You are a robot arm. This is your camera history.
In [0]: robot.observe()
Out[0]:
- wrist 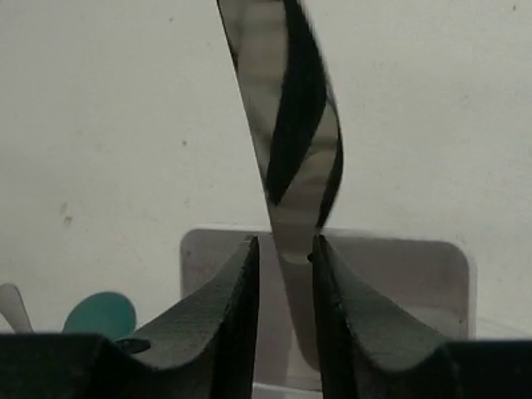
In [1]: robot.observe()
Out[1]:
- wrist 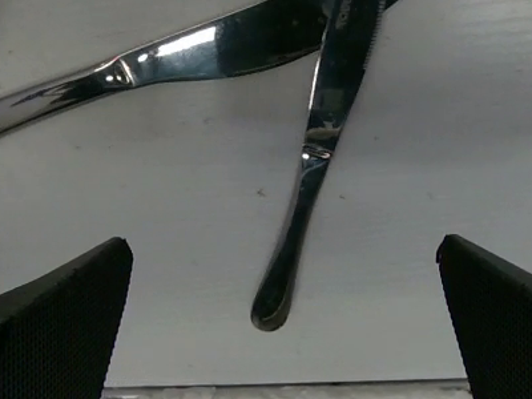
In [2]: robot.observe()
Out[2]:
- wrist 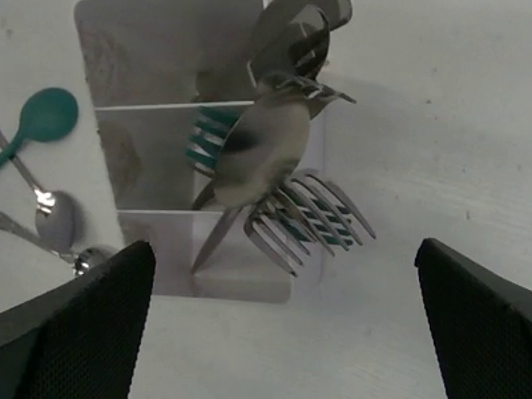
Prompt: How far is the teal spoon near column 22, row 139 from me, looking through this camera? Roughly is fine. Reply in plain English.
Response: The estimated depth of the teal spoon near column 22, row 139 from the camera is 405 mm.

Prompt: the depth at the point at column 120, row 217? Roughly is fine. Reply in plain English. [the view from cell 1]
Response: From the lens, the point at column 120, row 217 is about 226 mm away.

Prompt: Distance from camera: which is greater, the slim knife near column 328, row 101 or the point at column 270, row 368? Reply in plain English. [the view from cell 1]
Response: Of the slim knife near column 328, row 101 and the point at column 270, row 368, the one with the larger depth is the point at column 270, row 368.

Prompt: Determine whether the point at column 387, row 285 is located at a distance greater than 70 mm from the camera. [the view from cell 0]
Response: Yes.

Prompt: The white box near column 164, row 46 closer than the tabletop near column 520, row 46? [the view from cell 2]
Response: Yes.

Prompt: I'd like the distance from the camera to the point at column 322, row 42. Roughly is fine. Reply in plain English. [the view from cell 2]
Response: Along the camera's viewing axis, the point at column 322, row 42 is 167 mm out.

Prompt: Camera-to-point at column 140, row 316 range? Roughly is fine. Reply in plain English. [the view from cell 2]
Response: The camera sees the point at column 140, row 316 at a depth of 138 mm.

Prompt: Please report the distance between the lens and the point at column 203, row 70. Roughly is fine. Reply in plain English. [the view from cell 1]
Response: The z-distance from the camera to the point at column 203, row 70 is 183 mm.

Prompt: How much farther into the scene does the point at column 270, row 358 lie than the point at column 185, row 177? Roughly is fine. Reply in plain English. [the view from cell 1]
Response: The distance from the camera to the point at column 270, row 358 minus the distance to the point at column 185, row 177 comes out to 49 mm.

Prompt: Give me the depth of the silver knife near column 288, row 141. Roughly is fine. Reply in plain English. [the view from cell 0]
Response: The depth at the silver knife near column 288, row 141 is 118 mm.

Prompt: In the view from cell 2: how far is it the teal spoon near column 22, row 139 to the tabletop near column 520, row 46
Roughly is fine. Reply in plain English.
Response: Measured point to point, the teal spoon near column 22, row 139 and the tabletop near column 520, row 46 are 358 mm apart.

